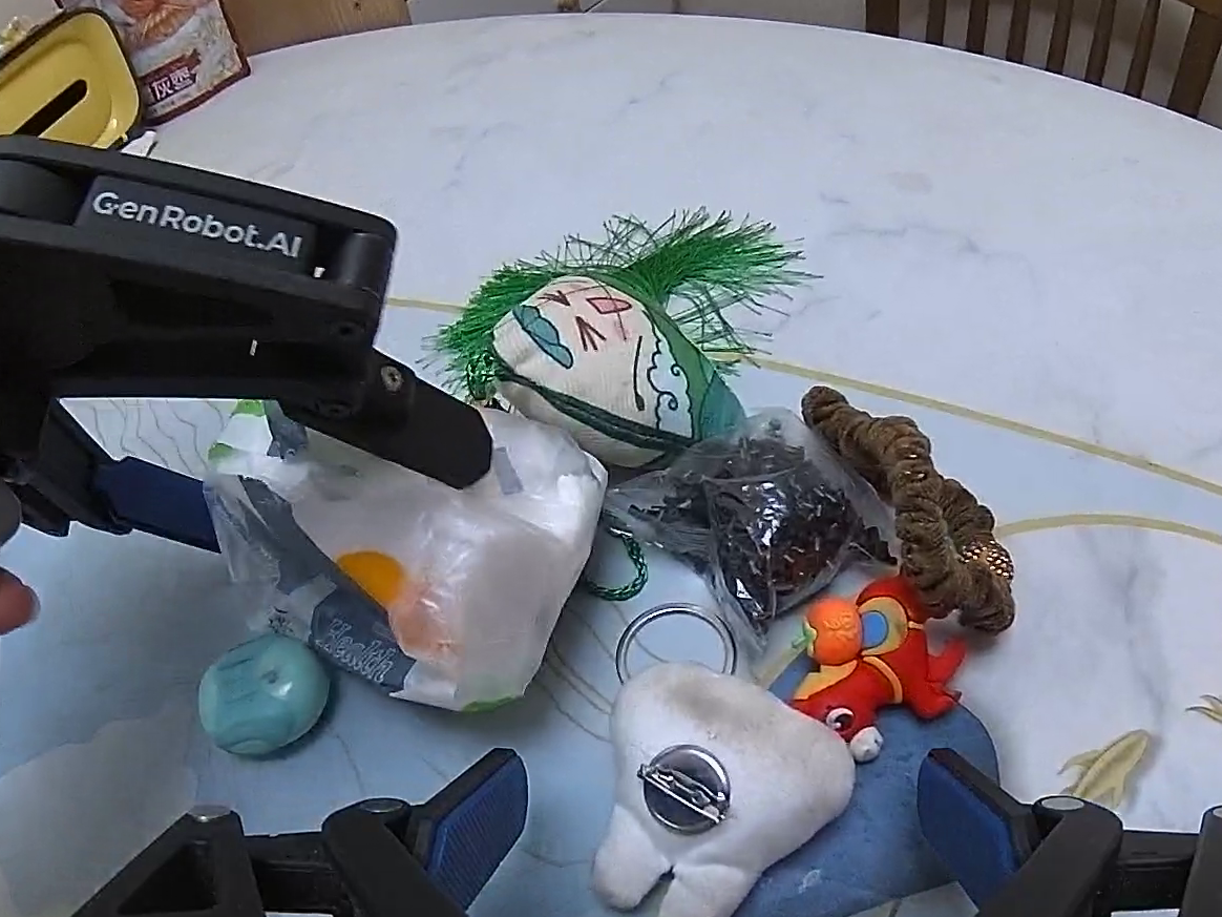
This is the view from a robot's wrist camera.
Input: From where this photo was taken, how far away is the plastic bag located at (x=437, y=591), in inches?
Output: 6.0
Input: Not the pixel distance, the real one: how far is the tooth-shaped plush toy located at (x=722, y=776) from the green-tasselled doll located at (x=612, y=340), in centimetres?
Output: 11.2
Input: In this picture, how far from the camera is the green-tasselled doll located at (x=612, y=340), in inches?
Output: 7.6
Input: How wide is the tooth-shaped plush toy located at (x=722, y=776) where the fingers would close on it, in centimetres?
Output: 4.2
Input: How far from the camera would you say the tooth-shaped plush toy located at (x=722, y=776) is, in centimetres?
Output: 15.2
